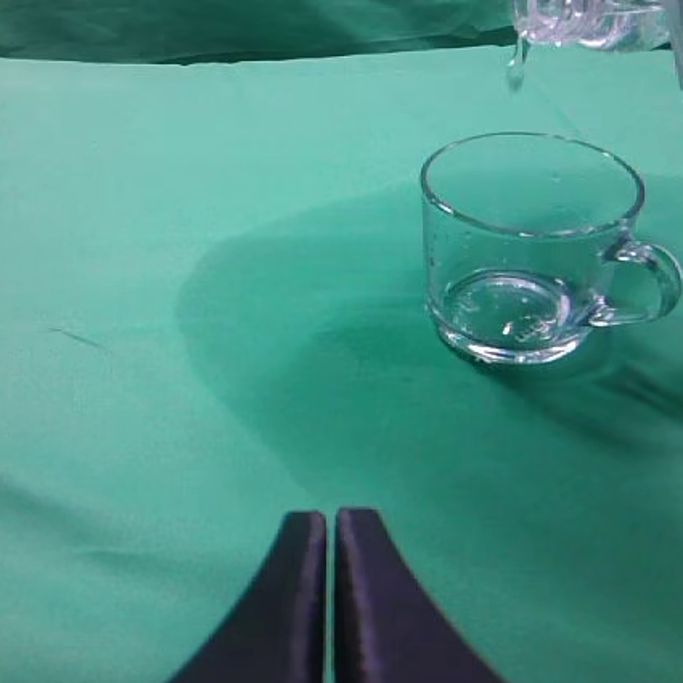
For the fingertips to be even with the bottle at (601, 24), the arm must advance 22 cm.
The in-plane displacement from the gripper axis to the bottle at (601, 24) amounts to 10 cm to the right and 9 cm up.
